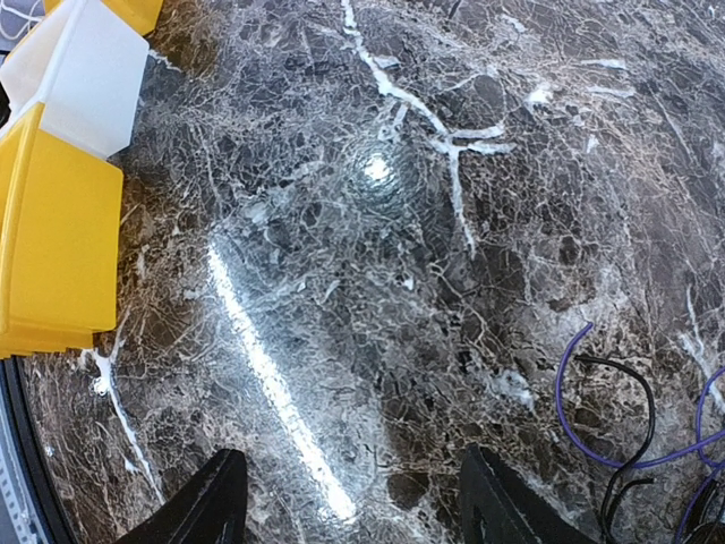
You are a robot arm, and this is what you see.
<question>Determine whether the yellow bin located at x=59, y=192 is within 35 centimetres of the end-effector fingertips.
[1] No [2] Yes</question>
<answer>[2]</answer>
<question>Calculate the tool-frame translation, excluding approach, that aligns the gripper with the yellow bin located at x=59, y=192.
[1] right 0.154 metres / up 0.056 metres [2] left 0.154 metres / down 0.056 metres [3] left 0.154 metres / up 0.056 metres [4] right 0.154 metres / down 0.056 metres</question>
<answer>[3]</answer>
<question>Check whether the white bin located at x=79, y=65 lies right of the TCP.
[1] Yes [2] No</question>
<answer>[2]</answer>
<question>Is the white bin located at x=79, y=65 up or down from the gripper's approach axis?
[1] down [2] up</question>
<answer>[2]</answer>
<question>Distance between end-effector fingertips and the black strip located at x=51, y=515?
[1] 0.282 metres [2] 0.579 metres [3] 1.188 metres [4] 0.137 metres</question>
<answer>[1]</answer>
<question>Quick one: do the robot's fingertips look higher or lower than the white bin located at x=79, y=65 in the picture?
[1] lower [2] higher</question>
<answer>[1]</answer>
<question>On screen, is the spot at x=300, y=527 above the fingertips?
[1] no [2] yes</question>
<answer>[1]</answer>
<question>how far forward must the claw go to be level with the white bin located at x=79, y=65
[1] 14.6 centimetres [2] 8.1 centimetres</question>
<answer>[1]</answer>
